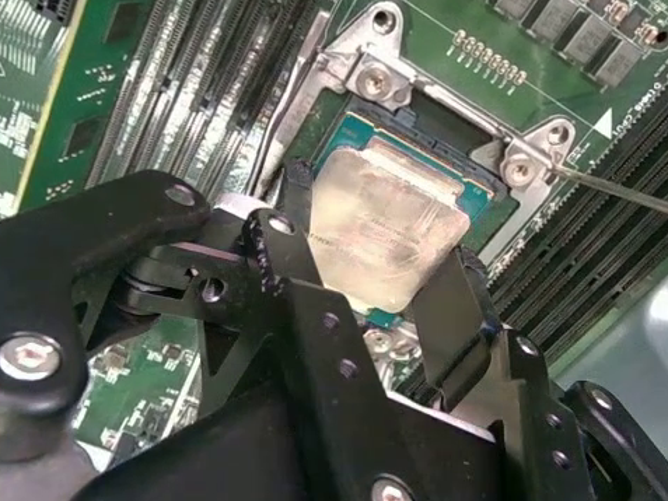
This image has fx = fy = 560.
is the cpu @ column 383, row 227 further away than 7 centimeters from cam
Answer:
Yes
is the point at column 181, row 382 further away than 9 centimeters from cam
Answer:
Yes
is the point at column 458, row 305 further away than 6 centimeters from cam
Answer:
Yes
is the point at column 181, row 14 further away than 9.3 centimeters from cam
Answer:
Yes
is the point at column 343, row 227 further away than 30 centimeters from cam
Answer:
No
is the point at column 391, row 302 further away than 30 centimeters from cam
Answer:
No
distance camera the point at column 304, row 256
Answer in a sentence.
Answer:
The distance from the camera to the point at column 304, row 256 is 10.7 centimeters.
